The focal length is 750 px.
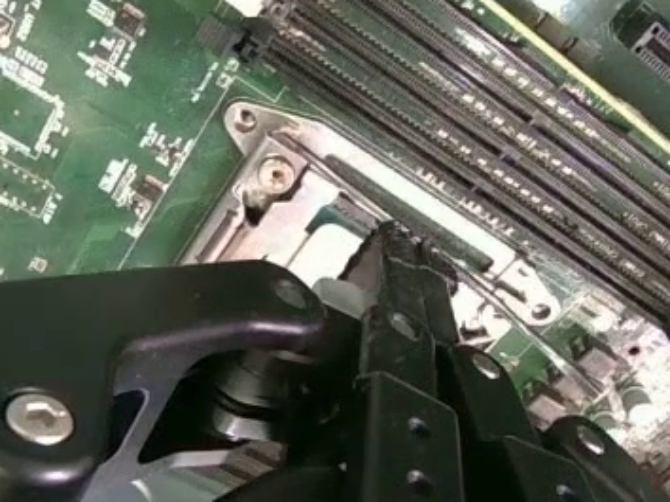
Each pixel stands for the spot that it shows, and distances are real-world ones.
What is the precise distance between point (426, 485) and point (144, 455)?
0.04 metres

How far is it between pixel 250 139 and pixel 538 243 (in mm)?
77

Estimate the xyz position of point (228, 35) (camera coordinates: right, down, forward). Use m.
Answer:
(-0.021, -0.042, 0.152)

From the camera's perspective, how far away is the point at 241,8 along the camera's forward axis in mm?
150

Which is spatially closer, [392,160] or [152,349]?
[152,349]

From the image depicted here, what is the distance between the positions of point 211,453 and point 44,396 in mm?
38

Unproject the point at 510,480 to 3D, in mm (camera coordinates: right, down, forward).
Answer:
(22, 28, 91)

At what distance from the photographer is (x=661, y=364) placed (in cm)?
21.3

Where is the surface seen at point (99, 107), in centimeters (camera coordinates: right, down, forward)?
(-5.5, -3.4, 18.0)

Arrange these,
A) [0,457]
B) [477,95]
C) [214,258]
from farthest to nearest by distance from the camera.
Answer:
[214,258], [477,95], [0,457]

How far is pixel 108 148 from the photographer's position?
18.5cm

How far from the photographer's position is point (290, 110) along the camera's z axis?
0.587 ft

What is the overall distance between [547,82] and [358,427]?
111 millimetres

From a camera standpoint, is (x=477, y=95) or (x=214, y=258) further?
(x=214, y=258)

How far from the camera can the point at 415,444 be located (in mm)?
87

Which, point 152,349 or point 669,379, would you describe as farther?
point 669,379

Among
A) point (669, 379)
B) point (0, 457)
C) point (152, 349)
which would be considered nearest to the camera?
point (0, 457)

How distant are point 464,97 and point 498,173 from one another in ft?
0.07

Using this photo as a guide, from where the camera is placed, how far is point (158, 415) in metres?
0.10

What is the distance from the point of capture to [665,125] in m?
0.18

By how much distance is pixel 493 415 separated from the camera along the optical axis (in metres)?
0.11

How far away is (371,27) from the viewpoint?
0.17 m

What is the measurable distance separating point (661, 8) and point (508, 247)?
0.212ft
